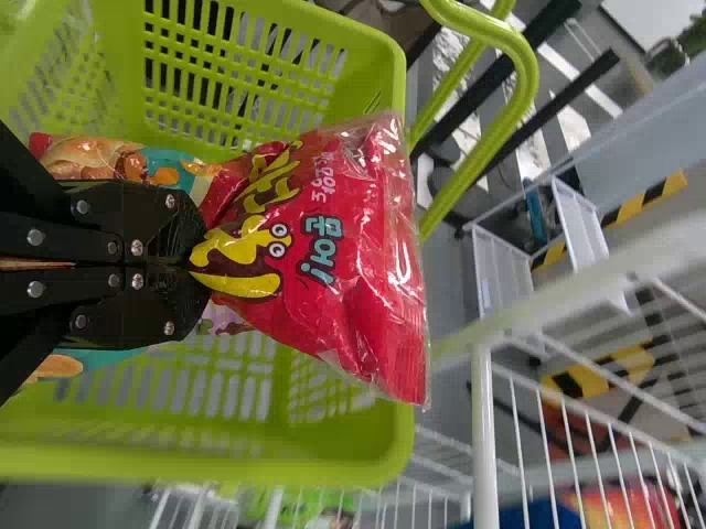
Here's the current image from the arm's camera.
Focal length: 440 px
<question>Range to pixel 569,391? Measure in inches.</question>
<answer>67.4 inches</answer>
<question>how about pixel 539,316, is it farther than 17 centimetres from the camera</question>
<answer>yep</answer>
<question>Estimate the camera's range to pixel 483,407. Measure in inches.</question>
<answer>9.7 inches</answer>
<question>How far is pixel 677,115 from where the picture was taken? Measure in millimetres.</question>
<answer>1698 millimetres</answer>
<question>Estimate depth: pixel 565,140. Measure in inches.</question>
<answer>141.8 inches</answer>
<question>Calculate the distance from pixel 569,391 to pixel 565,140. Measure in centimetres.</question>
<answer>259.1 centimetres</answer>
